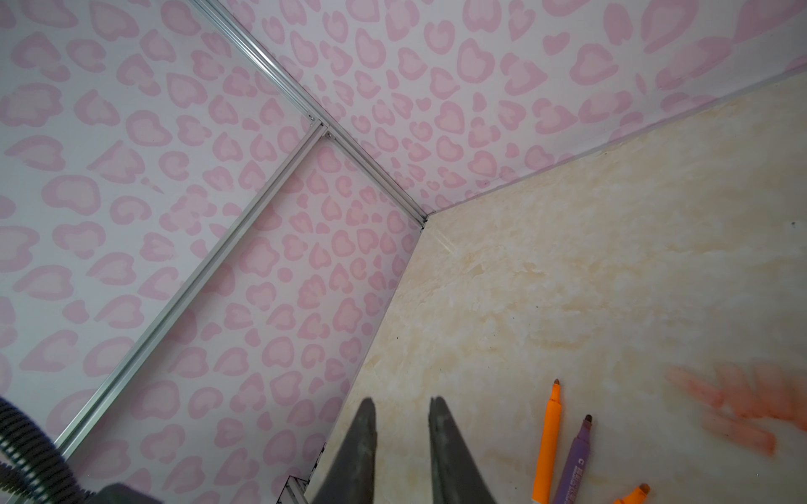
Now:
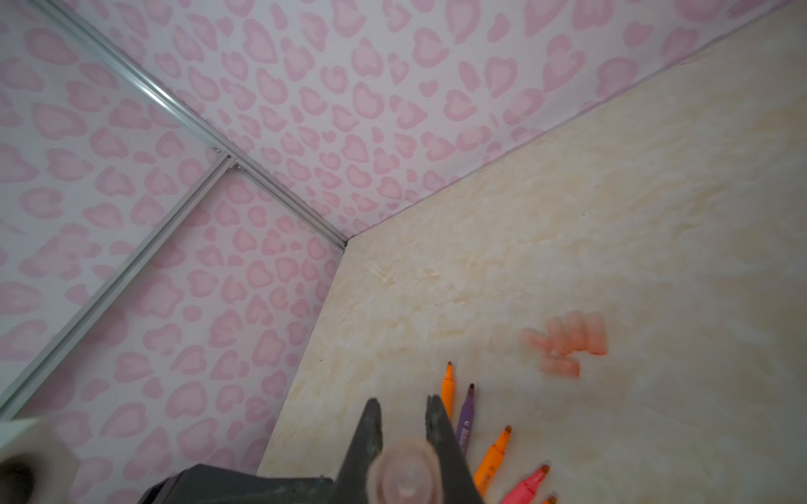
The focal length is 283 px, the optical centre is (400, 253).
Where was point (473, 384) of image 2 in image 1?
[590, 416]
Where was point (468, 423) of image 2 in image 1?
[582, 462]
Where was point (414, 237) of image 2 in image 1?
[510, 223]
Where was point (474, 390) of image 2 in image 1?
[591, 424]
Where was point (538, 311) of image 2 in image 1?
[699, 347]
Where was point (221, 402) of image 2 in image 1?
[305, 359]
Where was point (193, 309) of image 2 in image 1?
[286, 271]
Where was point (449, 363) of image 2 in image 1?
[556, 381]
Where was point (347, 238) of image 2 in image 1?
[426, 214]
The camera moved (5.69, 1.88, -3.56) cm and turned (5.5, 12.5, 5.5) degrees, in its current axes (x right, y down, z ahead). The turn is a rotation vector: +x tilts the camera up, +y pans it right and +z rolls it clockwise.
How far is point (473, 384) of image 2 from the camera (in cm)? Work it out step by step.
Same point in image 1: (590, 416)
Lens distortion: small, but non-square pixels can throw off triangulation
Estimated depth ~ 35.1 cm
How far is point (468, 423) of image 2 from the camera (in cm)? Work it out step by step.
Same point in image 1: (582, 462)
Lens distortion: small, but non-square pixels can throw off triangulation
Estimated depth ~ 32.8 cm
